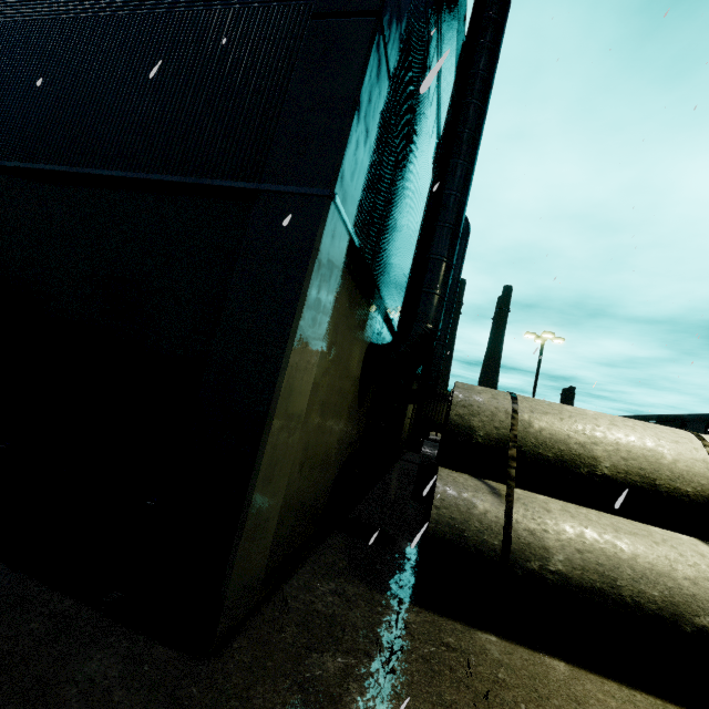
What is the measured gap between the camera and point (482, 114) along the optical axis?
887cm

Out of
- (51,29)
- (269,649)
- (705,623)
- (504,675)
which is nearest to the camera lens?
(269,649)

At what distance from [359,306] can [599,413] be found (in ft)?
16.7

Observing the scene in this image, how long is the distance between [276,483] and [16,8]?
32.4ft

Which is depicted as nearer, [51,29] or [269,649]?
[269,649]

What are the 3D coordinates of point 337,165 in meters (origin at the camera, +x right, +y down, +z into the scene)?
(-0.20, -2.24, 4.21)

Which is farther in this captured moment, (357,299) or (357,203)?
(357,299)

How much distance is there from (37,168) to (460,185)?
26.5ft

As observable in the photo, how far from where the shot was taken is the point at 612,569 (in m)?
5.05

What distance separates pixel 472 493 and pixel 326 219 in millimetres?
4865

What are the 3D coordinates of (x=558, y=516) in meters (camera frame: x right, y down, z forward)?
(3.25, 2.58, 5.63)

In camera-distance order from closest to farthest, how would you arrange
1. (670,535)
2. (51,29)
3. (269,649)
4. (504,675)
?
(269,649) → (504,675) → (670,535) → (51,29)

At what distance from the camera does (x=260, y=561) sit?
4.34m

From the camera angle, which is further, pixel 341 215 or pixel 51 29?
pixel 51 29

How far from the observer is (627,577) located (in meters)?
4.99

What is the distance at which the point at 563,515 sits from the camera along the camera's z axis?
18.6ft

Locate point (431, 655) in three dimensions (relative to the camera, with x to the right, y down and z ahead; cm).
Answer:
(95, 373, 439)

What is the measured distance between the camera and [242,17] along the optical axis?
207 inches

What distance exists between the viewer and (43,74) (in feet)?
19.9

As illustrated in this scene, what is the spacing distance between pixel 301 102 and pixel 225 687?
6379 millimetres

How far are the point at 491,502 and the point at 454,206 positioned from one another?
6.51 meters

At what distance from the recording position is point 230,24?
5277mm

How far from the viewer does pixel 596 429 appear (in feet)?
21.0
